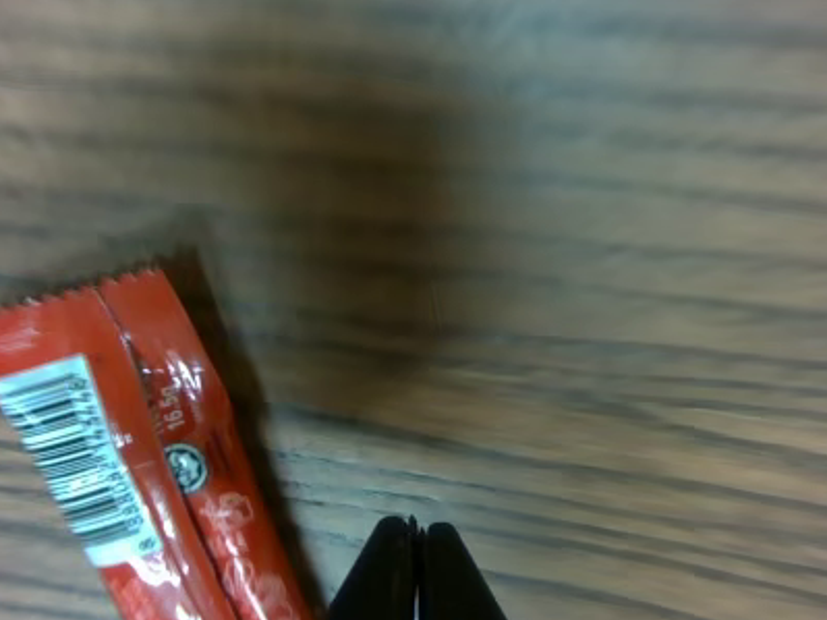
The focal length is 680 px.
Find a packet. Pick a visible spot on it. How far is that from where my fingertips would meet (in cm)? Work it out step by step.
Where the fingertips would meet: at (421, 555), depth ≈ 9.5 cm
Packet: at (104, 384), depth ≈ 9.3 cm
Forward = object depth − fingertip depth = 9.3 − 9.5 = -0.2 cm
Right of the fingertips ≈ -4.4 cm
Down from the fingertips ≈ -2.4 cm
Straight-line distance = √(forward² + right² + down²) = √((-0.2)² + (-4.4)² + (-2.4)²) = 5.0 cm
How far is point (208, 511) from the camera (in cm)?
10.2
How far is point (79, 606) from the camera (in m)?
0.12
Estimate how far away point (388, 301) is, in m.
0.11
